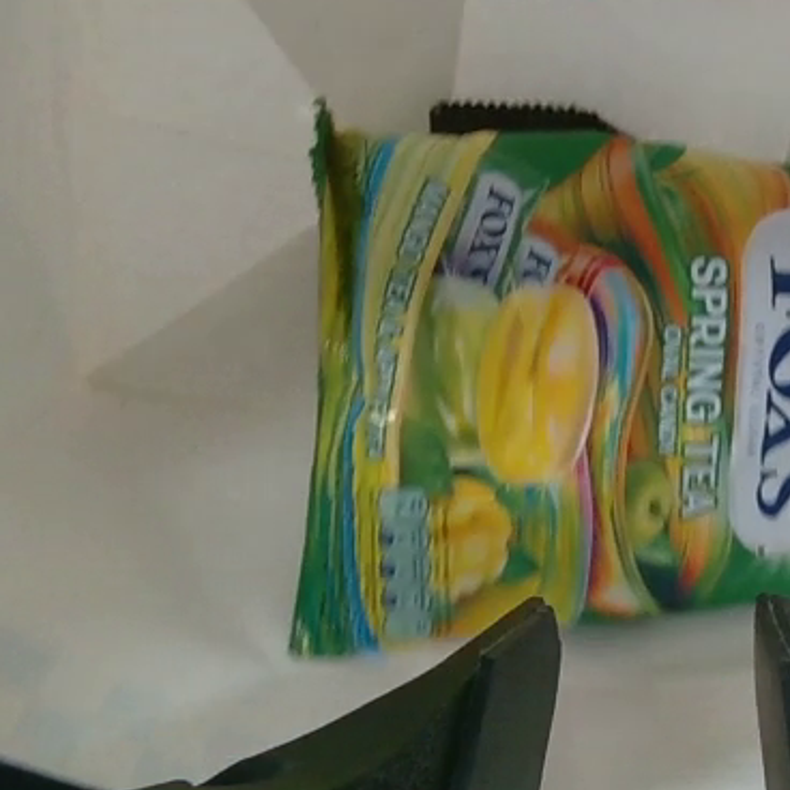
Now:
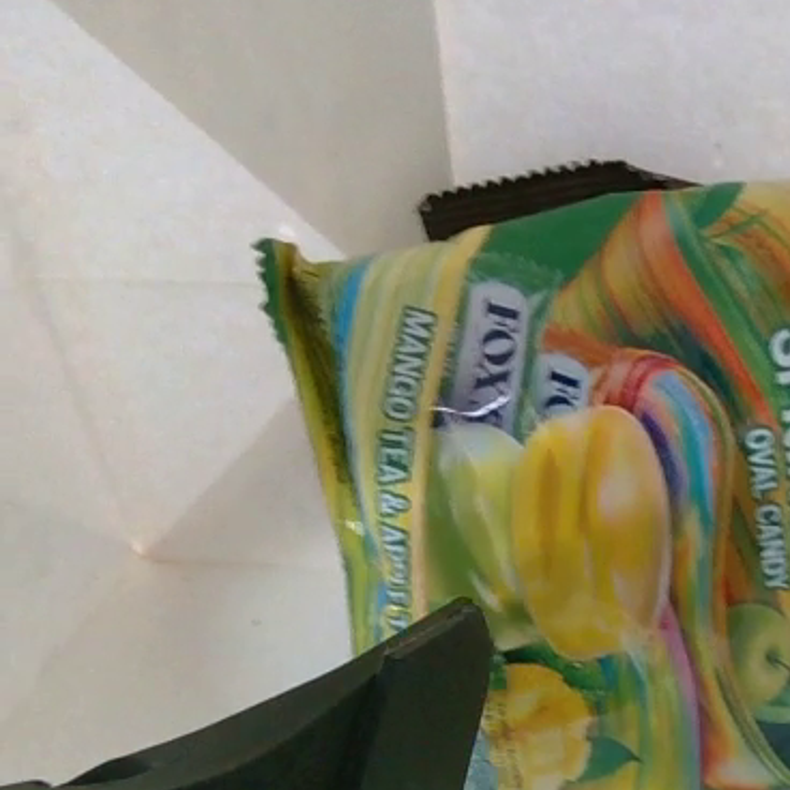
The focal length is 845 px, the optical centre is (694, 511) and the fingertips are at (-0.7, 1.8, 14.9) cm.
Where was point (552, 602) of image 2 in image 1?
[498, 434]
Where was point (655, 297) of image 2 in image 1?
[614, 213]
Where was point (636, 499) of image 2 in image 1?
[576, 364]
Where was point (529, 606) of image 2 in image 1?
[479, 434]
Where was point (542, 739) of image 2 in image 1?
[471, 543]
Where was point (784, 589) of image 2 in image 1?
[671, 455]
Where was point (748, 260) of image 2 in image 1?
[683, 202]
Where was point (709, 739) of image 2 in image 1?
[597, 566]
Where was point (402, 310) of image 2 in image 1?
[424, 178]
